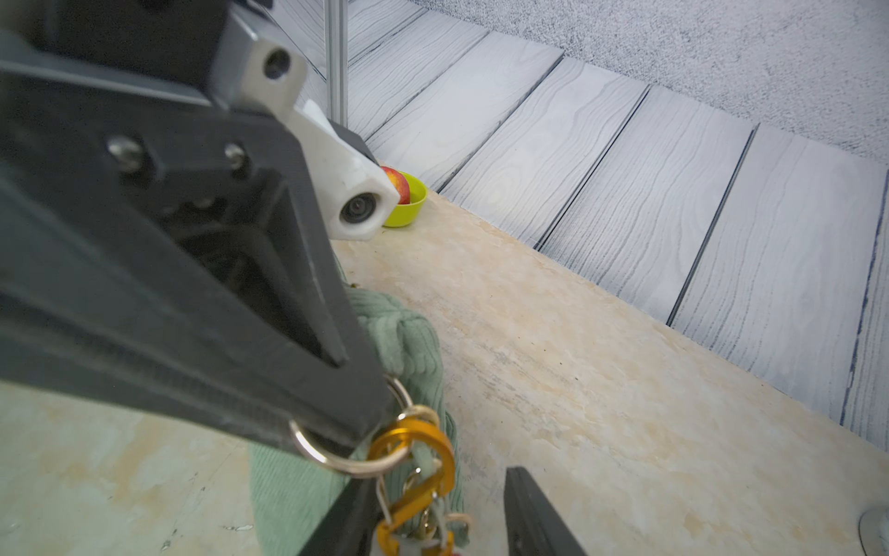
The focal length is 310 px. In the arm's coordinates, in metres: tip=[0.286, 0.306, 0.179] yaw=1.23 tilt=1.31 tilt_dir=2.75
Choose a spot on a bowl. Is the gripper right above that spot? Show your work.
Bowl: at (405, 213)
Going straight down, the gripper lands at: (441, 471)
Gap right in the picture ≈ -0.031 m
Gap up in the picture ≈ 0.359 m
Picture right, in the arm's axes = (cos(yaw), sin(yaw)) = (cos(1.23), sin(1.23)) = (0.334, 0.942)
Picture up, in the arm's axes = (-sin(yaw), cos(yaw)) = (-0.942, 0.334)
Move = gap right × picture right + gap up × picture up = -0.031 × (0.334, 0.942) + 0.359 × (-0.942, 0.334) = (-0.349, 0.091) m
New position = tip + move = (0.286, 0.306) + (-0.349, 0.091) = (-0.063, 0.397) m
Distance to move = √((-0.349)² + 0.091²) = 0.361 m
Lined up (within 0.02 m)? 0.361 ≥ 0.02, so no
